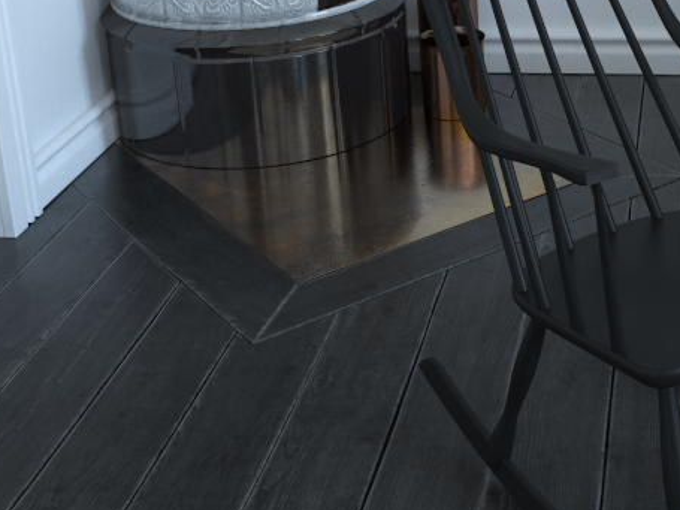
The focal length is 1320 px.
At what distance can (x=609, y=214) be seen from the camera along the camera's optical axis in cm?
199

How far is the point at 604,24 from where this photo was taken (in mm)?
3486

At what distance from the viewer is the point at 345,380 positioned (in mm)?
2313

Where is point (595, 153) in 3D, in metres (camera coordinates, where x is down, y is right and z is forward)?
(-0.23, 0.60, 3.06)

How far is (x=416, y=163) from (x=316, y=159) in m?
0.25

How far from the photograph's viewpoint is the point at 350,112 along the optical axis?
3.17 metres

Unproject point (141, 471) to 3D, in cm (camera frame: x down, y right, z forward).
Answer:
(32, -30, 215)

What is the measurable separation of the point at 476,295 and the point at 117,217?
884mm

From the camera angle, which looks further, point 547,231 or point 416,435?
point 547,231

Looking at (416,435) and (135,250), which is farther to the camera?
(135,250)

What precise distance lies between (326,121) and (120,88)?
0.52m

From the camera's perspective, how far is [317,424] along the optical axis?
221 centimetres

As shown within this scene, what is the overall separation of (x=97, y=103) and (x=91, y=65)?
0.32 ft

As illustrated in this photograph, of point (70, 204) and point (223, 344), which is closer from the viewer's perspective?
point (223, 344)

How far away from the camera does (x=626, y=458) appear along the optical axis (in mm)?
2041

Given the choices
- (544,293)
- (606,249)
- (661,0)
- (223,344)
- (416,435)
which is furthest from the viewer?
(223,344)

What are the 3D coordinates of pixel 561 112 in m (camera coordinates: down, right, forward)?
(-0.35, 0.56, 3.31)

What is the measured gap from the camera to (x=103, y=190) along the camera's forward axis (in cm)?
312

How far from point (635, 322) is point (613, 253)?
0.25 meters

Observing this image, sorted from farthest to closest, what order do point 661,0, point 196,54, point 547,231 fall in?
point 196,54 > point 547,231 > point 661,0

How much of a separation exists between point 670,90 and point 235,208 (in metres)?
1.21

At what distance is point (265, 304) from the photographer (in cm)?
257

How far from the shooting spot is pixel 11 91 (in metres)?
2.86
